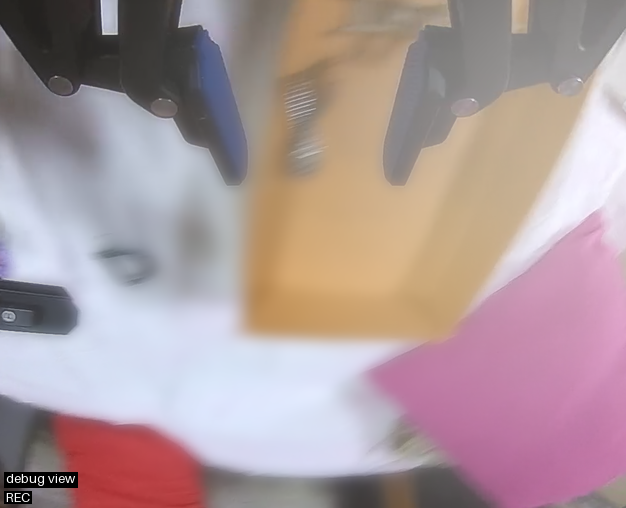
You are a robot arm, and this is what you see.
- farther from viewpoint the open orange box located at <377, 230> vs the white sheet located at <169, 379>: The white sheet.
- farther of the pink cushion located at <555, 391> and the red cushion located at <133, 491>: The red cushion.
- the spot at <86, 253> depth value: 30.6 centimetres.
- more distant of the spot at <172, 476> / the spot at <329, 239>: The spot at <172, 476>.
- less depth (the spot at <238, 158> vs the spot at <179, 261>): The spot at <238, 158>.
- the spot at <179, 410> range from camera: 53.5 centimetres.
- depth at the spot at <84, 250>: 30.3 centimetres.
